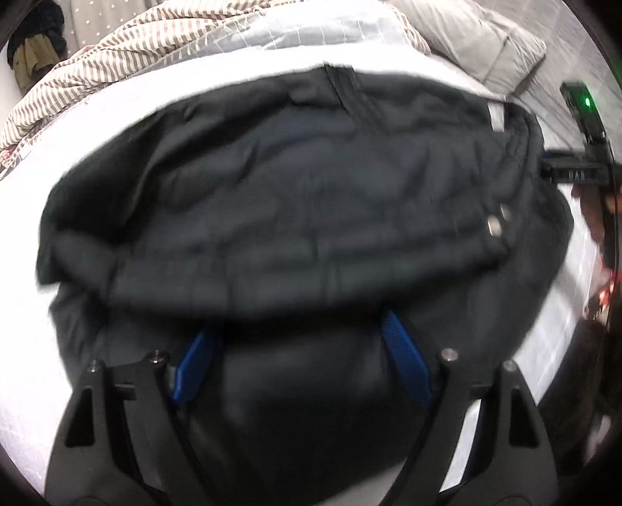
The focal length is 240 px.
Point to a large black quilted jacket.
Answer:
[295,187]

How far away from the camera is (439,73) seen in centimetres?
48.1

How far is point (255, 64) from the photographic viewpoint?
17.00 inches

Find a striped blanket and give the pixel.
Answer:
(116,46)

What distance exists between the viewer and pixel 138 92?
38.9 cm

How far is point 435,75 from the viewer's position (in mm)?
471

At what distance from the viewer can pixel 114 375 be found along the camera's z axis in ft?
0.20

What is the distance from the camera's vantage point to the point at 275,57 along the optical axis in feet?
1.50

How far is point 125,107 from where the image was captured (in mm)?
354

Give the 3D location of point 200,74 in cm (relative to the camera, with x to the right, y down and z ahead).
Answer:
(-23.0, -39.9, 40.6)

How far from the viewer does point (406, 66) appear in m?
0.48

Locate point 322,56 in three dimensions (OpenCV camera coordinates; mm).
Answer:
(56, -499, 470)
